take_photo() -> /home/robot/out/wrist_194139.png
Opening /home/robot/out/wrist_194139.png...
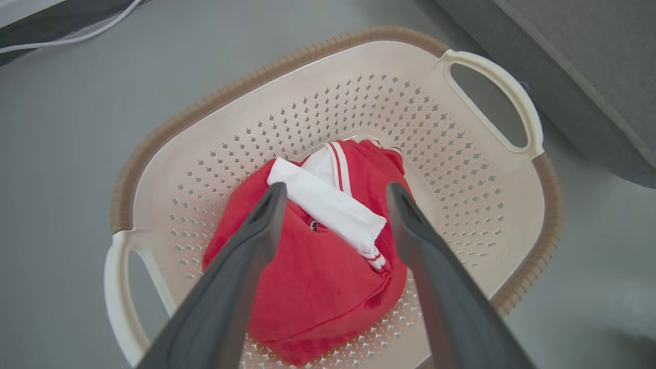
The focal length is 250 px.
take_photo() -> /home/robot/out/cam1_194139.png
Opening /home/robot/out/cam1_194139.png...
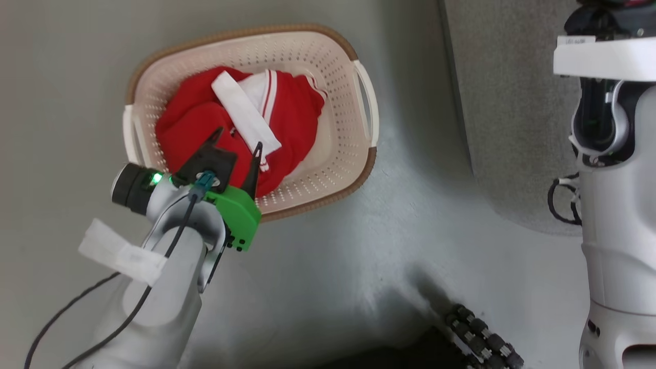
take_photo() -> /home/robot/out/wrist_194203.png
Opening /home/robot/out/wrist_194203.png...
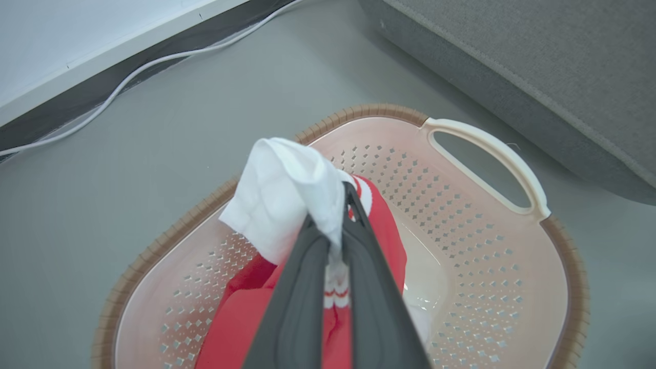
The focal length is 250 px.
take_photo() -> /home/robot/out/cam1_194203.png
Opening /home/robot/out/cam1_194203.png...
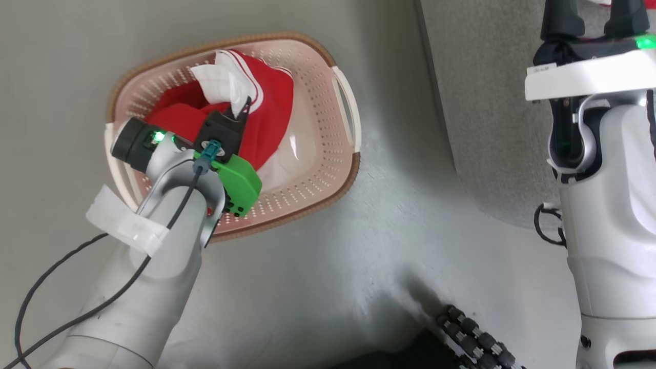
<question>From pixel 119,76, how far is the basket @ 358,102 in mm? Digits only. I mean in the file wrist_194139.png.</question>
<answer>301</answer>
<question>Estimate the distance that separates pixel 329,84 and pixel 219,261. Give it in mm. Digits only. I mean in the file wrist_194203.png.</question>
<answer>290</answer>
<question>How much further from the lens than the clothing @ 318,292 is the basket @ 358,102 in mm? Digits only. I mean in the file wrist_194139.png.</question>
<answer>74</answer>
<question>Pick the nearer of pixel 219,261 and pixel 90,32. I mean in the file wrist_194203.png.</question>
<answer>pixel 219,261</answer>
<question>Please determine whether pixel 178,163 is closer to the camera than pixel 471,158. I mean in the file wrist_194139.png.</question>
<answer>Yes</answer>
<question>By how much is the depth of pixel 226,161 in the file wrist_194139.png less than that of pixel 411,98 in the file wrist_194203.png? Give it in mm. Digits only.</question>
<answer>157</answer>
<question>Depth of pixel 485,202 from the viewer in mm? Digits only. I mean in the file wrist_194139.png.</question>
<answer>225</answer>
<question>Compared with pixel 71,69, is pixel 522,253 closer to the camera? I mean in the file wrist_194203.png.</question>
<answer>Yes</answer>
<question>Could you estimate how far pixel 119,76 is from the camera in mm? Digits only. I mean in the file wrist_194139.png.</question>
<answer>302</answer>
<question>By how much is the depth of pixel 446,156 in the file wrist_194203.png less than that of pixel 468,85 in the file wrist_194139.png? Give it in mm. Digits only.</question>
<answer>152</answer>
